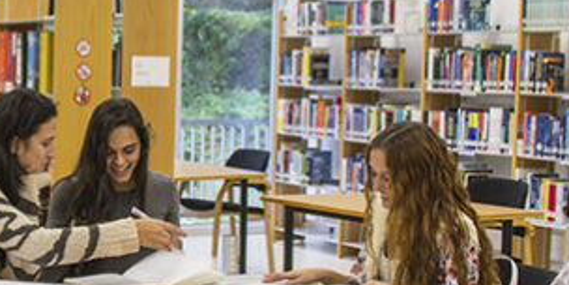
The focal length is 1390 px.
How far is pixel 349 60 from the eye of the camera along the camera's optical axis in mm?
10354

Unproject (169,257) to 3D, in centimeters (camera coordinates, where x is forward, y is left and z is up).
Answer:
(397, 33, -33)

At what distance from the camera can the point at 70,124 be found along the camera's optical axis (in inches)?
265

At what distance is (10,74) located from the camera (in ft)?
24.0

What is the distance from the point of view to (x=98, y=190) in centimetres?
448

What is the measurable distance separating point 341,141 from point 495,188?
129 inches

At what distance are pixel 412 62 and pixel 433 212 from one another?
21.0 feet

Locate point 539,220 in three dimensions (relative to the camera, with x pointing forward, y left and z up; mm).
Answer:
(8613, -1540, -475)

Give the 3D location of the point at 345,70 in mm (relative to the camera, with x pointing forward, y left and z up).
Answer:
(10323, -440, 525)

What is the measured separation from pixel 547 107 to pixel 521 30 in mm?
583

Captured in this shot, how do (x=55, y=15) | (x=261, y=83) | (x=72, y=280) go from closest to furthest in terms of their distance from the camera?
(x=72, y=280) → (x=55, y=15) → (x=261, y=83)

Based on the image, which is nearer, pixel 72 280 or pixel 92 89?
pixel 72 280

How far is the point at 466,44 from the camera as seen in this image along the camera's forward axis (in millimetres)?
9716

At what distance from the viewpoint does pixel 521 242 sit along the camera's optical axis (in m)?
7.25

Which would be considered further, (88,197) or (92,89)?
(92,89)

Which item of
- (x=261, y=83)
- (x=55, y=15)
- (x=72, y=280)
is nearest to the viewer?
(x=72, y=280)

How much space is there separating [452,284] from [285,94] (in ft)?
24.8

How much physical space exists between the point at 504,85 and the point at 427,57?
2.71 ft

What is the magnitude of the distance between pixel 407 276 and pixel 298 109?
716 cm

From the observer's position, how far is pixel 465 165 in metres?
9.38

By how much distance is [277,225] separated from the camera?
1114 centimetres

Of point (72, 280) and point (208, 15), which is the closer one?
point (72, 280)

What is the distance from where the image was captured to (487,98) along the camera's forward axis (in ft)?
31.6
